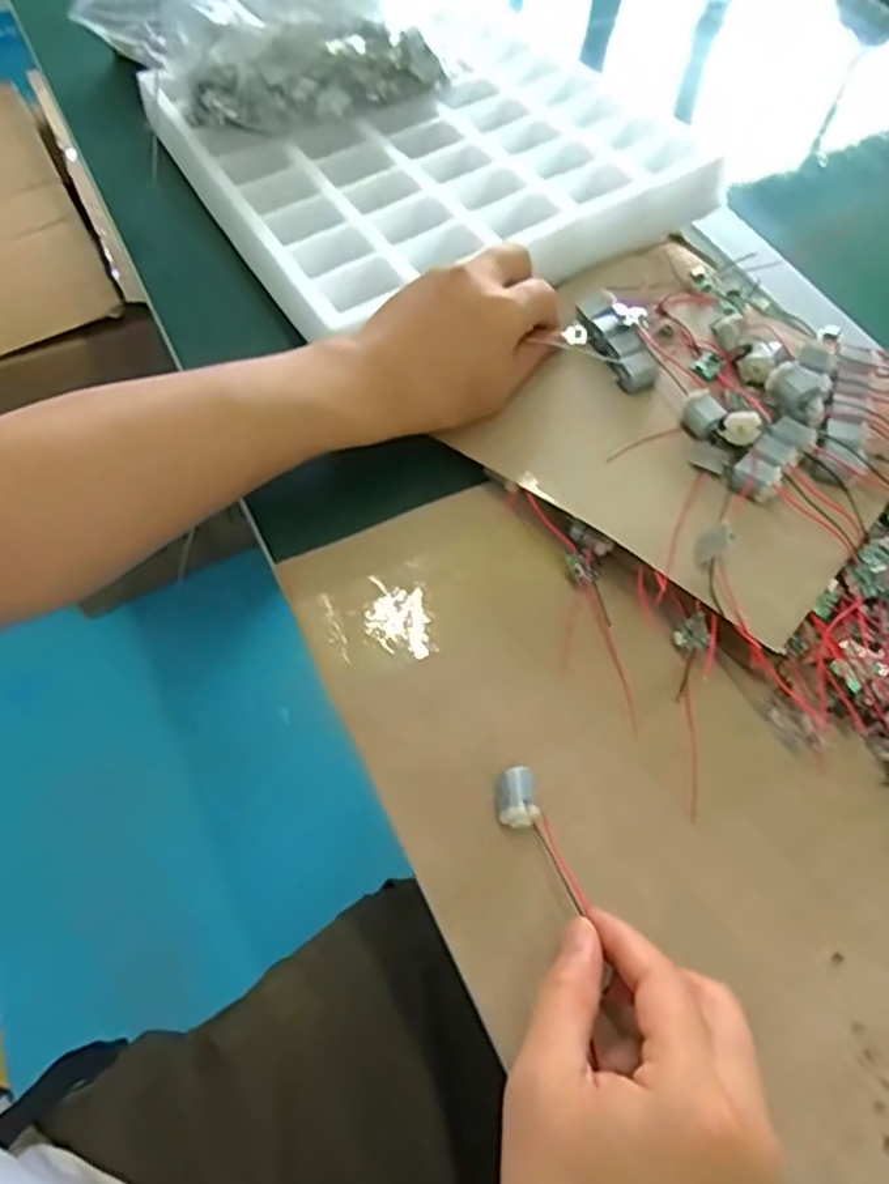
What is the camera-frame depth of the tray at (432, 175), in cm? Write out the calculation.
Edges: (215, 224), (685, 127)
Physical size across the view ≈ 34.2 cm
Apparent size = √((685 − 215)² + (224 − 127)²) = 480 px
Focal length ≈ 750 px
Distance = focal length × physical size ÷ apparent size = 750 × 34.2 ÷ 480 = 53.4 cm
